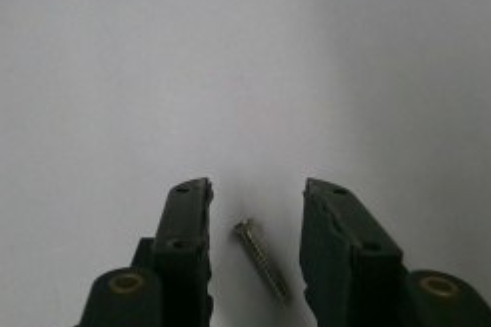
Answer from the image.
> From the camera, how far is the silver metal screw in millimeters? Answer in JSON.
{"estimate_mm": 117}
